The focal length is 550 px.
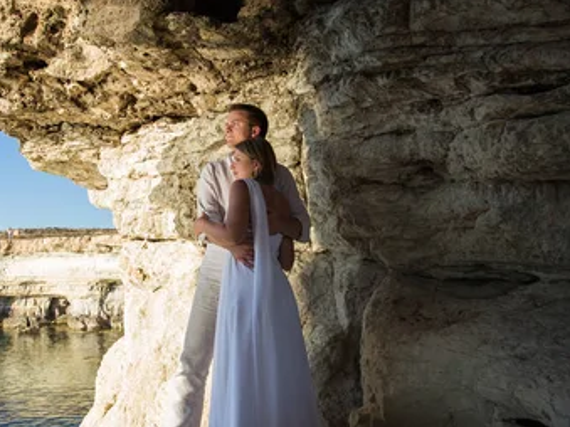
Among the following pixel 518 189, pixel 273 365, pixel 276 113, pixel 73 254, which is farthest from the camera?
pixel 73 254

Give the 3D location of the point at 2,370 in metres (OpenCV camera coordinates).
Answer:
(-10.94, 6.11, 20.27)

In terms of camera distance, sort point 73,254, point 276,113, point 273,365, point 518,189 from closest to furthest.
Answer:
point 273,365 < point 518,189 < point 276,113 < point 73,254

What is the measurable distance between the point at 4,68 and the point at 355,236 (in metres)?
3.98

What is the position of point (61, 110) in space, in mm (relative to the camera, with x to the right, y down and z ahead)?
(-2610, -1207, 6114)

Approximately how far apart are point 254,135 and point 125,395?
4289 mm

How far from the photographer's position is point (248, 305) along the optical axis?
2.82 m

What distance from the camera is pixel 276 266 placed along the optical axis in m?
2.94

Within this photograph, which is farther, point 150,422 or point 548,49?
point 150,422

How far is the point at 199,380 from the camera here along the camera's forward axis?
324 centimetres

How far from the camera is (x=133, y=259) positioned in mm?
6728

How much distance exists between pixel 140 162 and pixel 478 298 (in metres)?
4.17

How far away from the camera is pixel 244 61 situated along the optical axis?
4.83 metres

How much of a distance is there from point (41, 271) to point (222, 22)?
3236 cm

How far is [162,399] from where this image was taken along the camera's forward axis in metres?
5.61

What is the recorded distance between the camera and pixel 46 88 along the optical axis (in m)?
5.73

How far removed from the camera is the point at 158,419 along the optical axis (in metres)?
5.44

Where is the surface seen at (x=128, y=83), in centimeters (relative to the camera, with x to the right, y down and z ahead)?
(-160, -133, 544)

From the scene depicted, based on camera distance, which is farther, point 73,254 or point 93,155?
point 73,254

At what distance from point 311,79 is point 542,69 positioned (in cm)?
149

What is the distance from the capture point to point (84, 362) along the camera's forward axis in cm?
2270

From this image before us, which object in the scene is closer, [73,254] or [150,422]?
[150,422]

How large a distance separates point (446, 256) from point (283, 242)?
1197 mm
